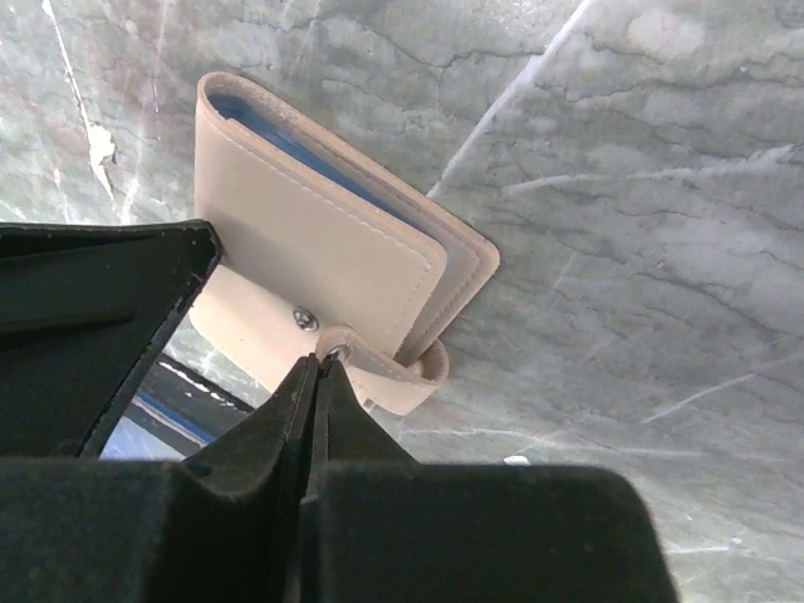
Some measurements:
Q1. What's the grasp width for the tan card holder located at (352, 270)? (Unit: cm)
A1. Something like 8.5 cm.

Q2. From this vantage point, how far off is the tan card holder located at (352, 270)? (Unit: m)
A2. Estimated at 0.136 m.

